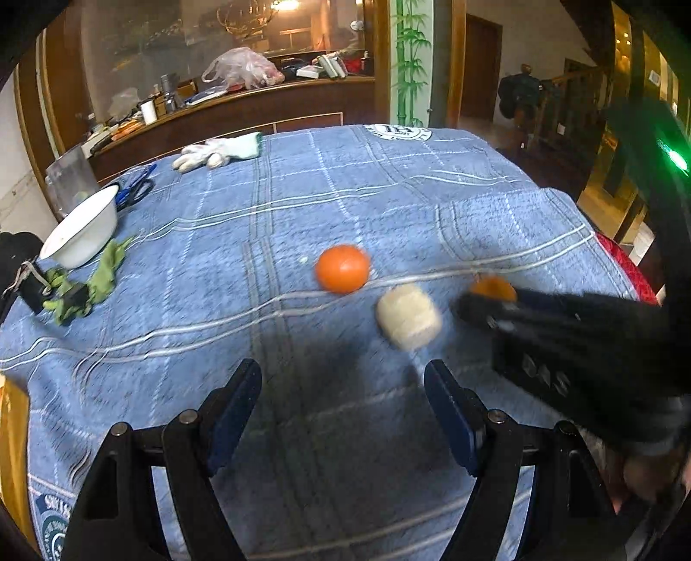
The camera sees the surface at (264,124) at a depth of 63 centimetres.
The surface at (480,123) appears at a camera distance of 272 centimetres.
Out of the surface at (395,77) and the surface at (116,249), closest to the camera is the surface at (116,249).
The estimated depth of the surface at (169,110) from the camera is 59 centimetres.
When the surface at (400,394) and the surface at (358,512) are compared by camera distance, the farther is the surface at (400,394).
